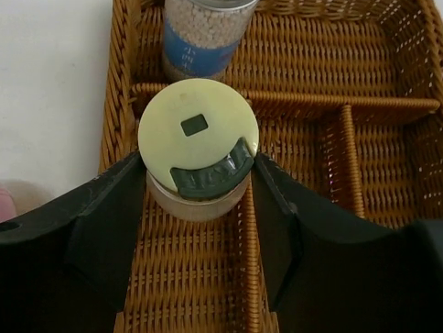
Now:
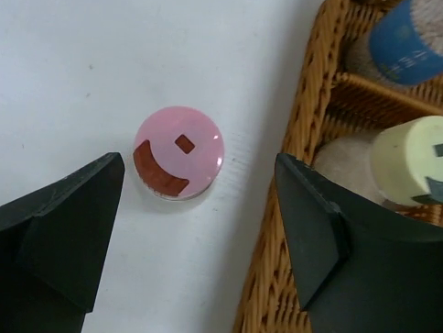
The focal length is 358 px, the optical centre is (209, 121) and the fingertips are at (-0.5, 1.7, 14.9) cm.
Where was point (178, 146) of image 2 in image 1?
out of view
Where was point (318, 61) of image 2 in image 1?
[110, 81]
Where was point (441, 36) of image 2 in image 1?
[189, 32]
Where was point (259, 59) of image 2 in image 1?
[81, 87]
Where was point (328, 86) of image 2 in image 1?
[124, 102]
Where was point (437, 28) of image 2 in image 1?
[183, 27]
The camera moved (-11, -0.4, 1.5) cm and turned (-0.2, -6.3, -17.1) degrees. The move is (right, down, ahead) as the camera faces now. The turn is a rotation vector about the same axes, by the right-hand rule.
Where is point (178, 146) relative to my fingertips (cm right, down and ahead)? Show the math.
Match in image 1: out of view, so can't triangulate
Estimated depth: about 18.1 cm
Right of the camera = (x - centre x) * depth / focal length = (178 - 209) * 18.1 / 358 = -1.6 cm
Down from the camera = (y - centre y) * depth / focal length = (146 - 121) * 18.1 / 358 = 1.3 cm
Offset = (right, down, depth) - fingertips = (-1.6, 1.3, 18.1) - (-0.5, 1.7, 14.9) = (-1.1, -0.4, 3.2) cm
Would closing now pinch that exact spot? no
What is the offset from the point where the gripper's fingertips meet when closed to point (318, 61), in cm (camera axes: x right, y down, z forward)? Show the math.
Match in image 1: (110, 81)
Lens distortion: small
Without the rotation = (110, 81) rotated by (0.2, 6.3, 17.1) degrees = (167, 60)
Disparity in x = 167 - 318 = -151 px
Pixels from centre = 167 - 209 = -42 px
Depth = (focal length * move right - pixels from centre * move ahead) / disparity = (358 * (-11) - (-42) * 1.5) / (-151) = (-3938 - (-63)) / (-151) = -3875 / (-151) = 25.7 cm
Right of the camera = (x - centre x) * depth / focal length = (318 - 209) * 25.7 / 358 = 7.8 cm
Down from the camera = (y - centre y) * depth / focal length = (61 - 121) * 25.7 / 358 = -4.3 cm
Offset = (right, down, depth) - fingertips = (7.8, -4.3, 25.7) - (-0.5, 1.7, 14.9) = (8.3, -6.0, 10.8) cm
Would closing now pinch that exact spot? no
